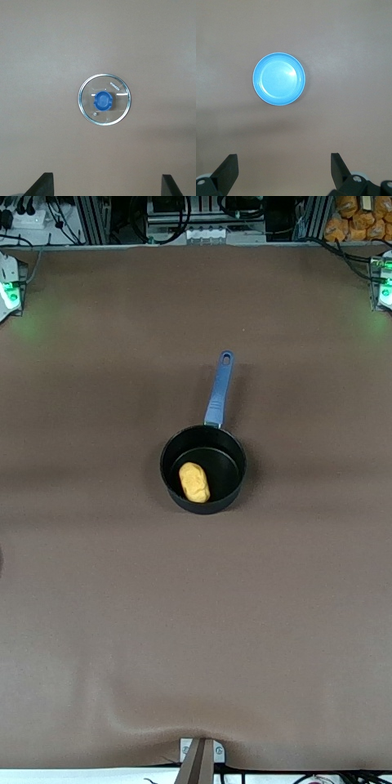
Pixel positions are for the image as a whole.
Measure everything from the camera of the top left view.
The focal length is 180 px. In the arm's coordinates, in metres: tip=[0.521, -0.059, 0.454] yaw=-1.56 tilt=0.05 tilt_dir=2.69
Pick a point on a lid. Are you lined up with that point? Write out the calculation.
Lid: pixel (104, 100)
Spot straight below the gripper: (119, 115)
Offset right in the image ≈ -0.043 m
Offset up in the image ≈ 0.055 m
Image right, in the arm's axes = (cos(yaw), sin(yaw)) = (cos(-1.56), sin(-1.56)) = (0.011, -1.000)
Image up, in the arm's axes = (-sin(yaw), cos(yaw)) = (1.000, 0.011)
Move = offset right × image right + offset up × image up = -0.043 × (0.011, -1.000) + 0.055 × (1.000, 0.011) = (0.055, 0.044) m
Goal = tip + move = (0.521, -0.059) + (0.055, 0.044) = (0.576, -0.015) m
Length of the move = √(0.055² + 0.044²) = 0.070 m
Lined up (within 0.02 m)? 0.070 ≥ 0.02, so no
